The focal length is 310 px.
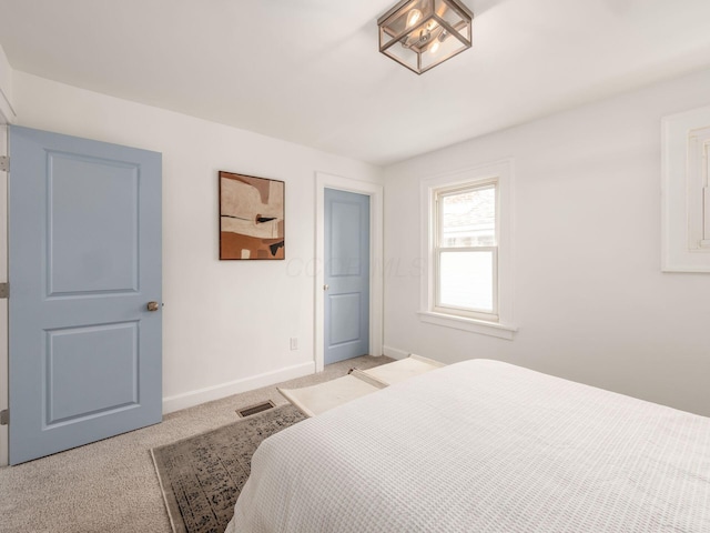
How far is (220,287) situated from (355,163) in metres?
2.04

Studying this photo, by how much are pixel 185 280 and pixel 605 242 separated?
10.5 feet

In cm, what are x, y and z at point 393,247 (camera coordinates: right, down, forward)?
(47, -24, 383)

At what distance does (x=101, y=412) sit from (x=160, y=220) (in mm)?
1355

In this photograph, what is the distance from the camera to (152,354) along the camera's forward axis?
89.6 inches

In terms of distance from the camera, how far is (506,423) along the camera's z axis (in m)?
1.15

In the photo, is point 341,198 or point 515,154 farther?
point 341,198

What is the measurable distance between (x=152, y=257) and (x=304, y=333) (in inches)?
62.3

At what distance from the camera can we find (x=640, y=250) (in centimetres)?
212

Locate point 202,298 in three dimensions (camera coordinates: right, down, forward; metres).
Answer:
(-1.28, 0.27, 2.64)

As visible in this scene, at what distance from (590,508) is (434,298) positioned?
275 centimetres

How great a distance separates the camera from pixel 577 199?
2.38m

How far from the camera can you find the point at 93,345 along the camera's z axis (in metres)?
2.07

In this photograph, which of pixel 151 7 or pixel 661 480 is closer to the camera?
pixel 661 480

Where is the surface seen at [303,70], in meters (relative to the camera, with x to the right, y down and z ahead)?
(-0.32, -1.21, 1.93)

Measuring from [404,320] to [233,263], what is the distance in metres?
2.02

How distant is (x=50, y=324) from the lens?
6.34 feet

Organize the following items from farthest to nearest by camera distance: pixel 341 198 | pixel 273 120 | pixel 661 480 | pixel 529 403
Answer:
pixel 341 198
pixel 273 120
pixel 529 403
pixel 661 480

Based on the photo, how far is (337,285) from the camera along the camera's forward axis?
3703 millimetres

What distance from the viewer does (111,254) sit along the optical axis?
2.12m

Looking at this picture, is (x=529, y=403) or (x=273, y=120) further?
(x=273, y=120)

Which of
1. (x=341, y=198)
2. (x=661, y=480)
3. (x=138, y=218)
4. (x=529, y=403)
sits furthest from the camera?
(x=341, y=198)

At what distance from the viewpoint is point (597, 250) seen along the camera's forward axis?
2301mm
